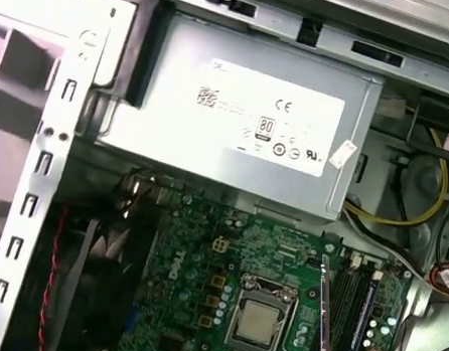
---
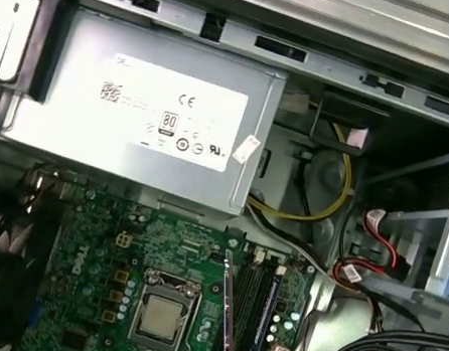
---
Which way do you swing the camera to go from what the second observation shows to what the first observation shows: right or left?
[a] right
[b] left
b
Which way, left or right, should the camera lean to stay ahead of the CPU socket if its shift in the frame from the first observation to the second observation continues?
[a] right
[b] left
b
